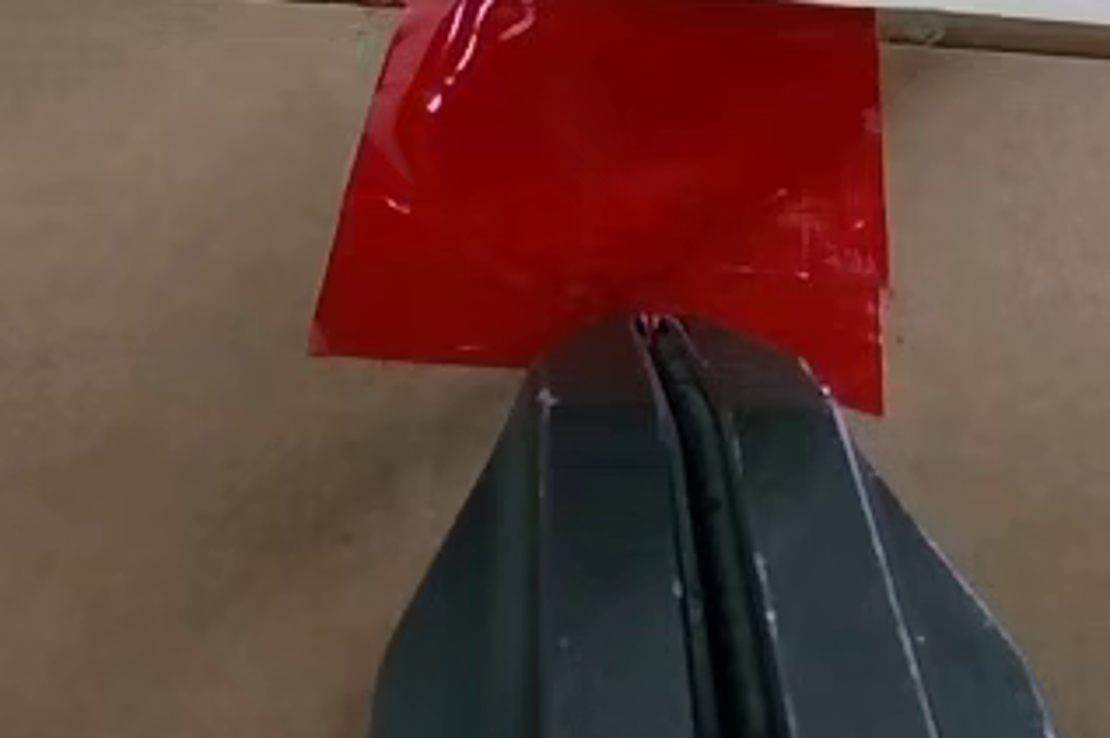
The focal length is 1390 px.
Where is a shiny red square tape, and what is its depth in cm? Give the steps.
Location: (614, 180)
Edges: (356, 157), (885, 214)
Apparent span = √((885 - 356)² + (214 - 157)²) = 532 px
Real span ≈ 4.5 cm
Depth = focal length × real span / apparent span = 1390 × 4.5 / 532 = 11.8 cm
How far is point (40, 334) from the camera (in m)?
0.106
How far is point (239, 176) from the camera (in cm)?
11.6
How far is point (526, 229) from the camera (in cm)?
11.3
